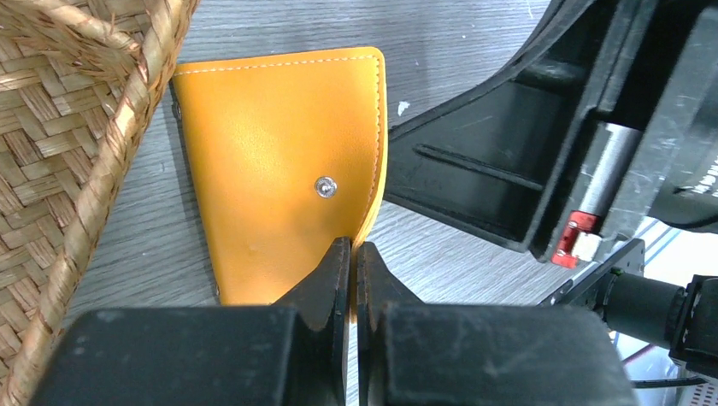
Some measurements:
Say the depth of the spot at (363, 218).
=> It's 0.14 m away.
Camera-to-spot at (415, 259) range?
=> Looks like 0.23 m.
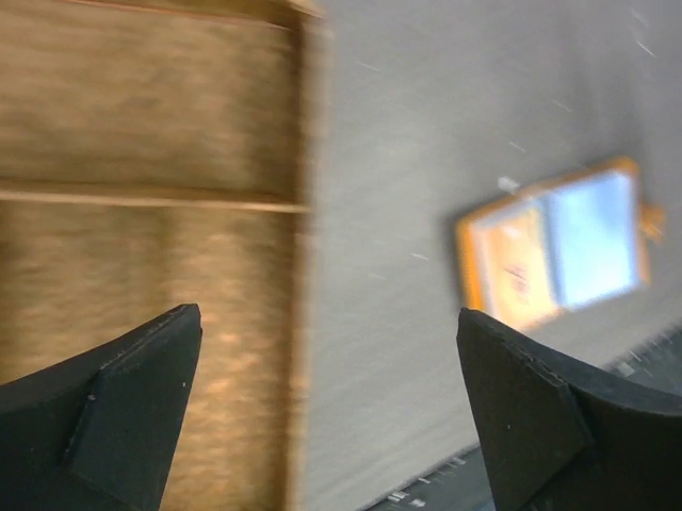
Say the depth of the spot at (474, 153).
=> It's 0.32 m away.
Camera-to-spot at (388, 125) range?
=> Looks like 0.30 m.
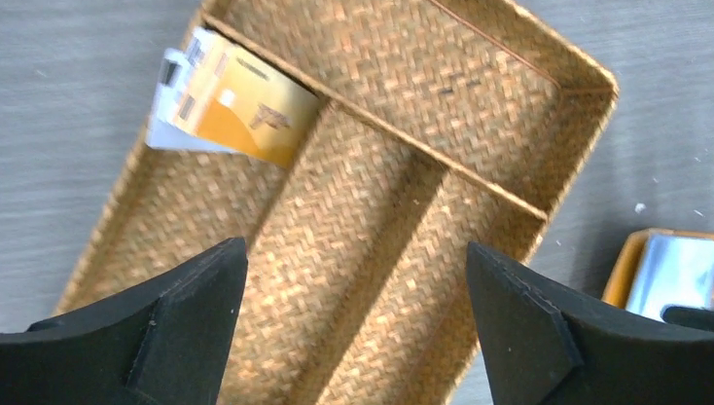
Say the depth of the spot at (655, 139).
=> It's 0.36 m away.
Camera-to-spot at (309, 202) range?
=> Looks like 0.31 m.
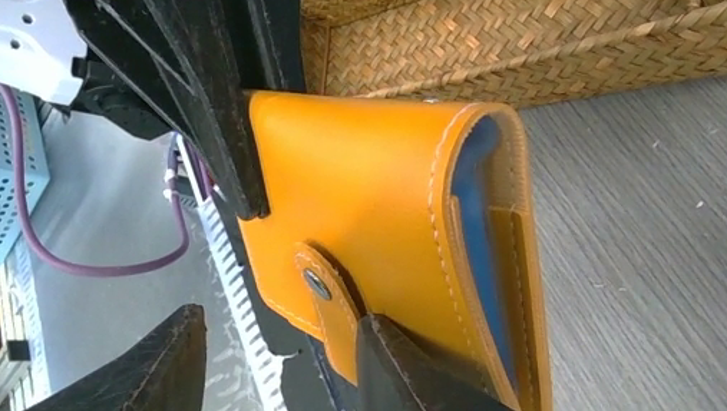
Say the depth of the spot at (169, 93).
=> It's 0.17 m away.
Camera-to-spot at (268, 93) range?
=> Looks like 0.15 m.
